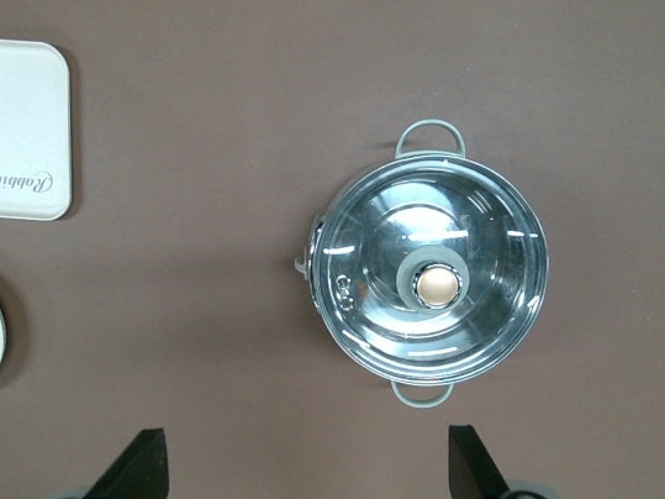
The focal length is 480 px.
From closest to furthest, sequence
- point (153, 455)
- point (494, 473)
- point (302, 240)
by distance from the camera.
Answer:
point (494, 473), point (153, 455), point (302, 240)

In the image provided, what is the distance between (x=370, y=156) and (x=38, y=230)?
1.479ft

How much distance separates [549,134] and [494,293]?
0.708 ft

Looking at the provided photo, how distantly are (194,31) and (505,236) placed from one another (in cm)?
44.9

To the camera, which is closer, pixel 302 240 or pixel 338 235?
pixel 338 235

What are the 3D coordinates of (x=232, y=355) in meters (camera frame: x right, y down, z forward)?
(-0.136, 0.144, 0.649)

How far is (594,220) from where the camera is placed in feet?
1.977

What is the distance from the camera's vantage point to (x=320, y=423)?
25.84 inches

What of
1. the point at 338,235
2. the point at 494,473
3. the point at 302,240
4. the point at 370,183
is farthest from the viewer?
the point at 302,240

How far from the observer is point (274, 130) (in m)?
0.607

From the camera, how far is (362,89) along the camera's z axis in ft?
1.952

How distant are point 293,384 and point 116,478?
0.548 metres

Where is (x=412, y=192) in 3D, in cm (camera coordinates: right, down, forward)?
(9.6, -6.8, 57.0)

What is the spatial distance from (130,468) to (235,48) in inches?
22.32

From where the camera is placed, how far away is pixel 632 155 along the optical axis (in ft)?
1.935

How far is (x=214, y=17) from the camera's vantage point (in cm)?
59.2

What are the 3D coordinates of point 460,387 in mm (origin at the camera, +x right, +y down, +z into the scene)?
(174, 187, 640)

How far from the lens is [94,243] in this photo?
638 millimetres

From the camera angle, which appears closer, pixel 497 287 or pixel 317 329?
pixel 497 287

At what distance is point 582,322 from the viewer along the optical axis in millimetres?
621

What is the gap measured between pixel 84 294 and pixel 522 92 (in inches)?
24.72

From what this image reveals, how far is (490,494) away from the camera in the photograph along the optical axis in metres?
0.111

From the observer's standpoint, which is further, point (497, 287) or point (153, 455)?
point (497, 287)
